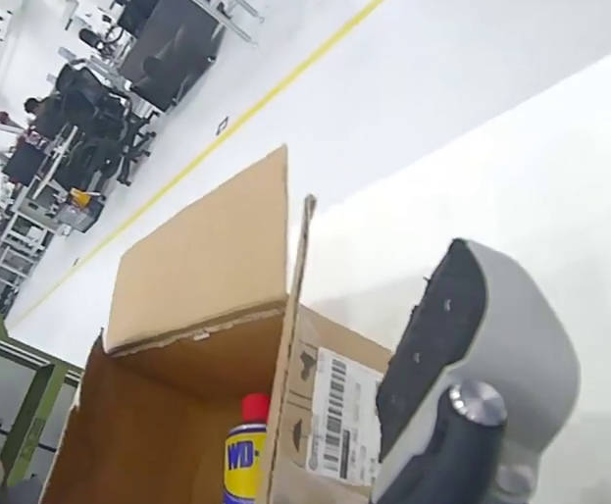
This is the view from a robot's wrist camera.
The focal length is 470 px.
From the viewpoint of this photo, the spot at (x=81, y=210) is 4.26 metres away.
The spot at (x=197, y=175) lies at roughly 3.04 metres from the camera.
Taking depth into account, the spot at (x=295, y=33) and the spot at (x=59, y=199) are 2.78 metres apart.
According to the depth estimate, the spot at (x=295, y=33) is 2.94 metres from the camera.
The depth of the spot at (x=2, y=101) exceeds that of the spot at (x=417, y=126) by 3.49 metres.
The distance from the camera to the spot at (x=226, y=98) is 3.40 metres.
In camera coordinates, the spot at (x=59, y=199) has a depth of 4.20 metres.
